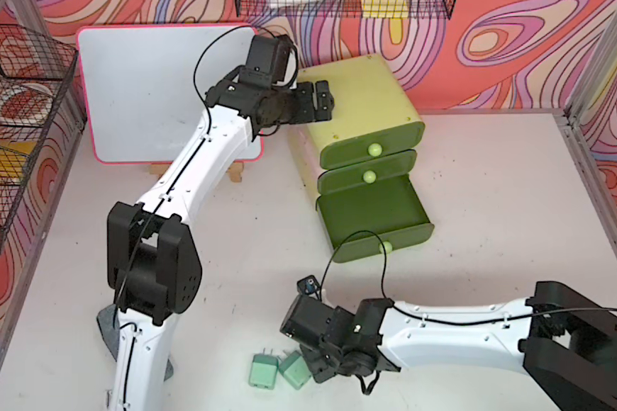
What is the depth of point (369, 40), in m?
1.116
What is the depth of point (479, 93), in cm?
123.0
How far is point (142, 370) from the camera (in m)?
0.613
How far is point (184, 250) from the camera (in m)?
0.561
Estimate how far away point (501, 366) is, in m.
0.520
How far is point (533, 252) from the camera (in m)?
1.000
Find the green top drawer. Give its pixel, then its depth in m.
(405, 136), 0.922 m
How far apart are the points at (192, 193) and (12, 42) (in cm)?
60.3
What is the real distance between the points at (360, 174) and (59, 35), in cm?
68.0
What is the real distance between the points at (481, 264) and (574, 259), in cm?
17.3
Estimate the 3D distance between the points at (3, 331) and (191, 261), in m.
0.587
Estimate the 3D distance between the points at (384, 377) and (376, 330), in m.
0.299
